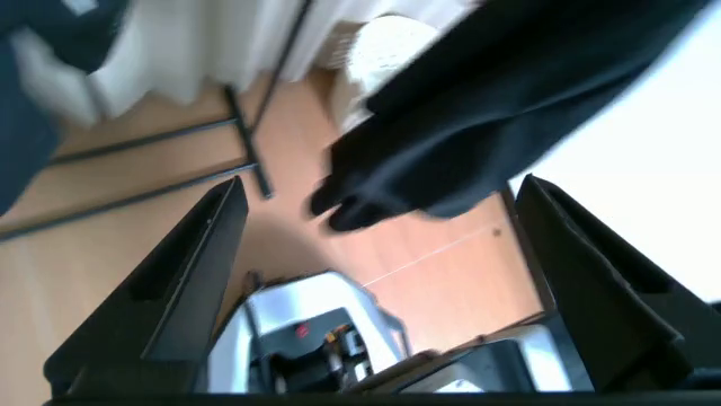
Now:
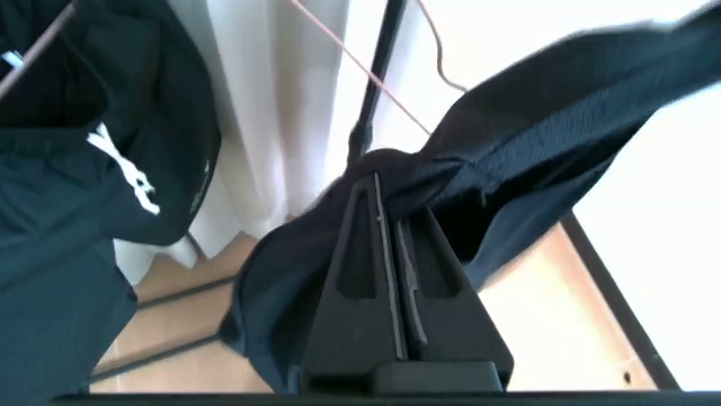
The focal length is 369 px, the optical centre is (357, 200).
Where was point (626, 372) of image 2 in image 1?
[498, 229]
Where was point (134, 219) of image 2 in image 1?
[57, 16]
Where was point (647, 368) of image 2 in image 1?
[514, 225]
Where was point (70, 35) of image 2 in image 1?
out of view
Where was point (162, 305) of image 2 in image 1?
[62, 163]
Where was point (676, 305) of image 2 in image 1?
[546, 175]
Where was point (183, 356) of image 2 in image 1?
[97, 217]
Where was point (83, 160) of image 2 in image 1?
out of view
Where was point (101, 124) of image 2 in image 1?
out of view
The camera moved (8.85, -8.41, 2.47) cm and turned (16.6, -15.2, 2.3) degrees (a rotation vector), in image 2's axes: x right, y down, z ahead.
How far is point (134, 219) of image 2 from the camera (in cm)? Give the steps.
Match in image 1: (57, 16)
Lens distortion: small
With the camera's turn undone = (57, 16) rotated by (-16.6, 15.2, -2.3) degrees = (206, 160)
Shift in x = 206 - 134 = 72 px
Pixels from centre = 206 - 357 = -151 px
Depth = (focal length * move right - pixels from centre * move ahead) / shift = (369 * 8.85 - (-151) * 2.47) / 72 = (3265.65 - (-372.97)) / 72 = 3638.62 / 72 = 50.5 cm
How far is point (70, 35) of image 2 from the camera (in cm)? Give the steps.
Match in image 1: out of view, so can't triangulate
Depth ≈ 36.1 cm
